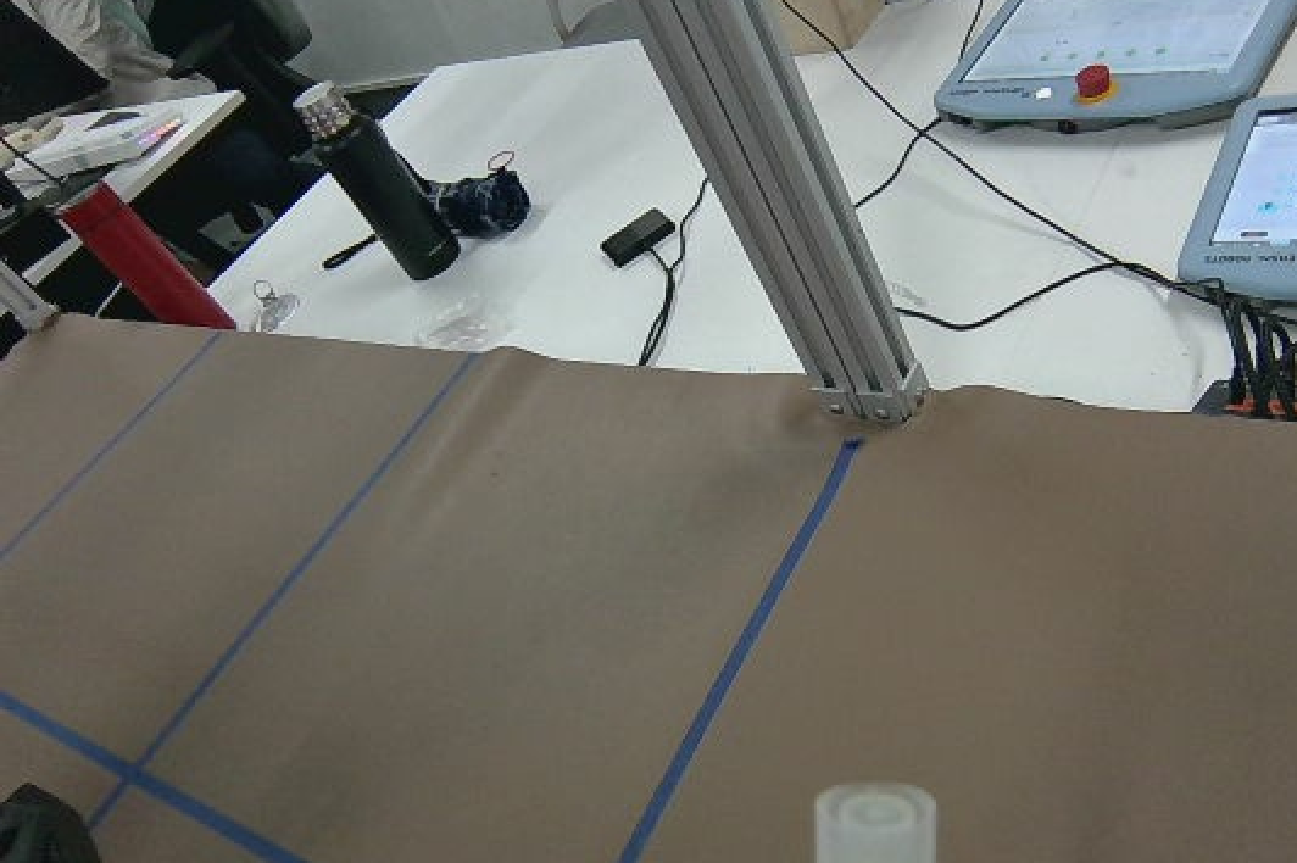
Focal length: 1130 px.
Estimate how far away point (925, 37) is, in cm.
123.2
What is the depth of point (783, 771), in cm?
55.9
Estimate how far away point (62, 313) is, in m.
1.389
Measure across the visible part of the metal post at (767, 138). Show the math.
Real size ≈ 6.4 cm
Edge pixels: (707, 168), (814, 116)
Size in pixels = sqrt((814 - 707)^2 + (168 - 116)^2) = 119 px
